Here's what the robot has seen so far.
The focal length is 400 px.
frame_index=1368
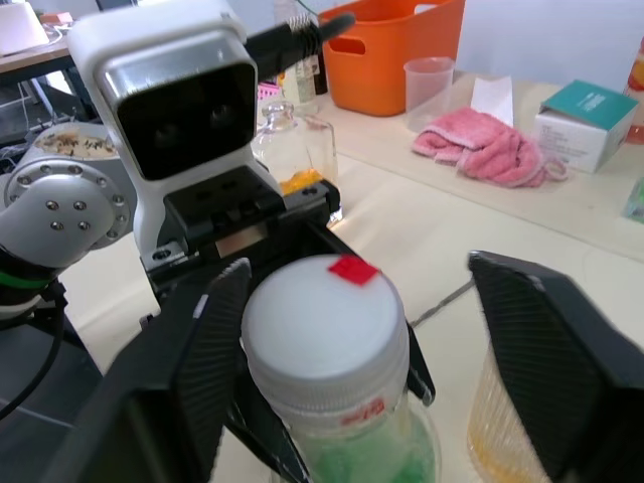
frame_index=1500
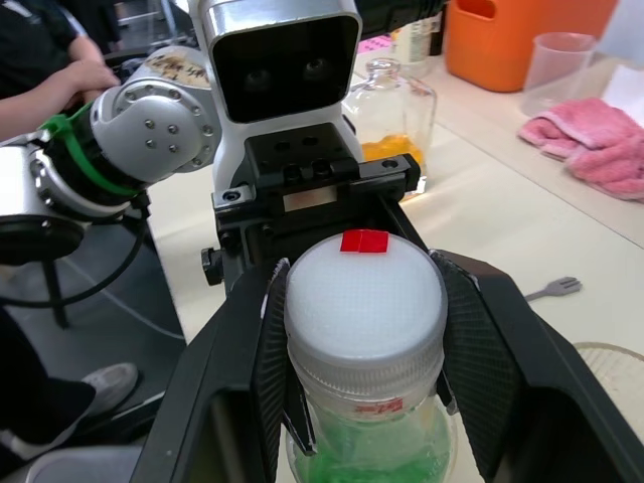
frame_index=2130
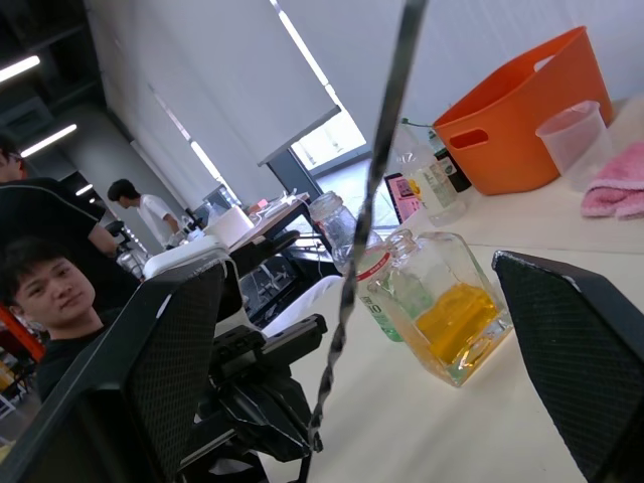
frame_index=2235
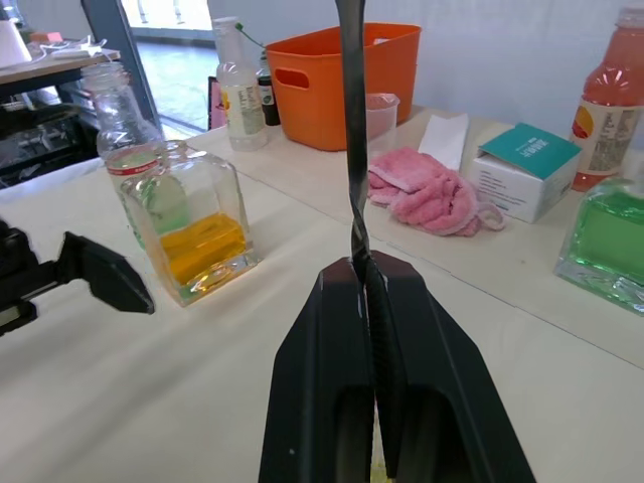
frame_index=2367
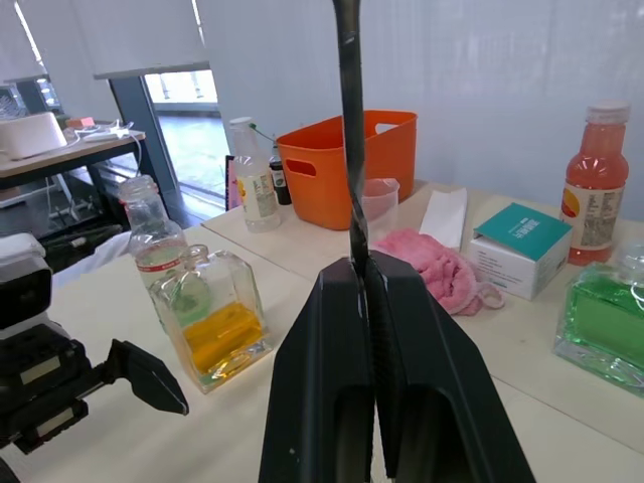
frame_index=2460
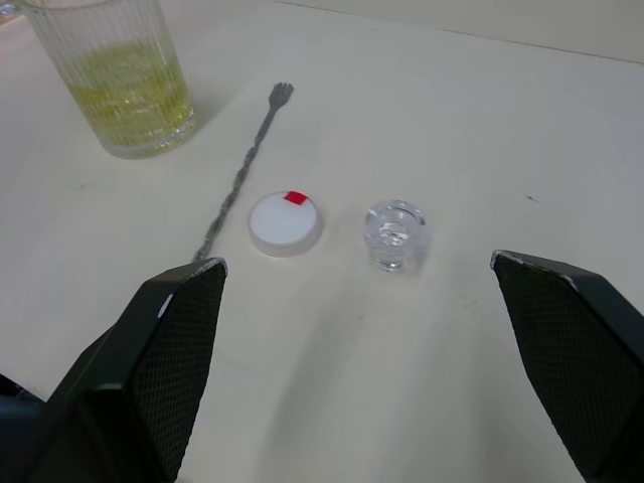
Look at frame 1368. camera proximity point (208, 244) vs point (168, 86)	point (168, 86)
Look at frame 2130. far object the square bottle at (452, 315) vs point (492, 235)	point (492, 235)
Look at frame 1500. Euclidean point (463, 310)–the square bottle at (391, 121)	31.1 centimetres
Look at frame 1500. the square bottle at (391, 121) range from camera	36.3 centimetres
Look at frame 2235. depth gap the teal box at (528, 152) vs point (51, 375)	11.2 centimetres
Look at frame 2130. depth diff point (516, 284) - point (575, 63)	-48.0 centimetres
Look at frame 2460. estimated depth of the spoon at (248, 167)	25.6 centimetres
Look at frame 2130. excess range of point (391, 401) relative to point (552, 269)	31.6 centimetres
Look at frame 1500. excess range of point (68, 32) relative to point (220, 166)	85.9 centimetres
